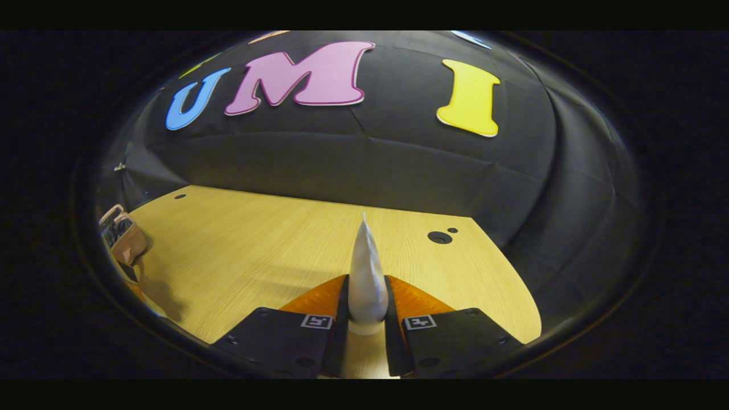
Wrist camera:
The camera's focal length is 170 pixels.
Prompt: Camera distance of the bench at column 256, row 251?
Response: 25.8 centimetres

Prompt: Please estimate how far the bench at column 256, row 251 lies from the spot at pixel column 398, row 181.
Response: 37.3 centimetres

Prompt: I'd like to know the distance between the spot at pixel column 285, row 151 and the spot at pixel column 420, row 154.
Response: 33.9 centimetres

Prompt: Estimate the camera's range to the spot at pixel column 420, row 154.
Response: 36.9 centimetres

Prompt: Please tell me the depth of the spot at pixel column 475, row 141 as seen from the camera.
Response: 31.9 centimetres

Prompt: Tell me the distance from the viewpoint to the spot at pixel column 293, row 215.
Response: 39.8 centimetres

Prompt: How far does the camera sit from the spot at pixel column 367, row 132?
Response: 34.3 centimetres

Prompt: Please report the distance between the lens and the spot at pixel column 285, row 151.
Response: 37.7 centimetres

